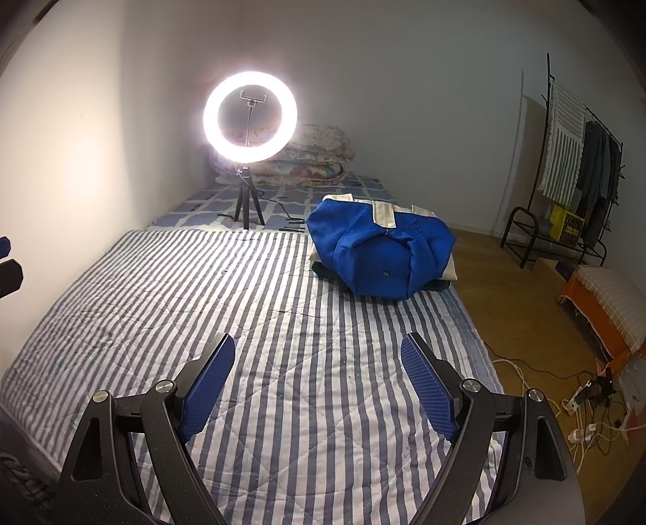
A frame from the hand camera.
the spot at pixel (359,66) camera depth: 130.1 centimeters
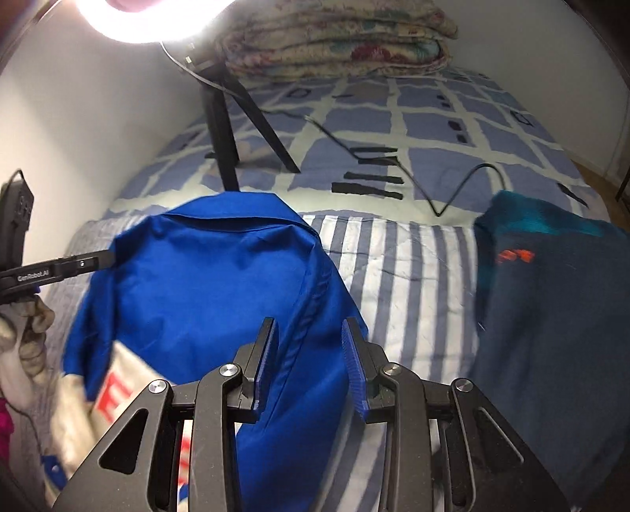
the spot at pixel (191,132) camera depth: 53.5 centimeters
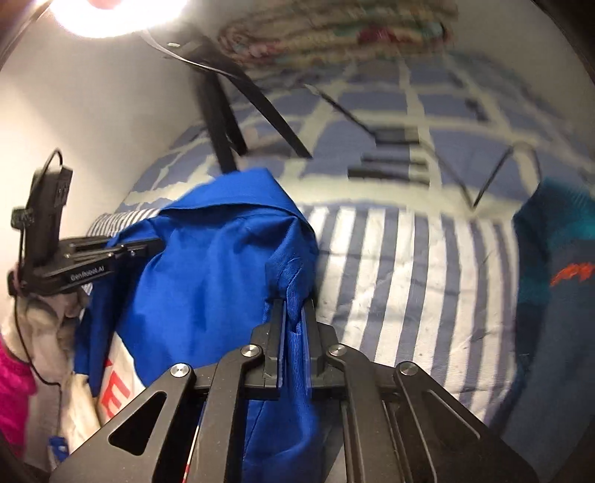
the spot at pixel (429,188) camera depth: 17.7 centimeters
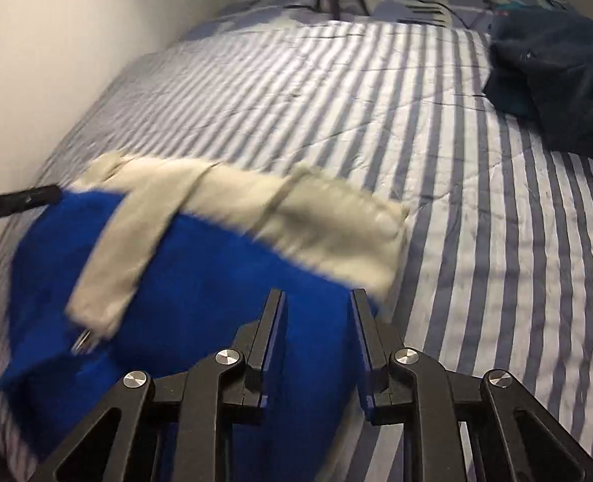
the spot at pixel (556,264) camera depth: 16.6 centimeters
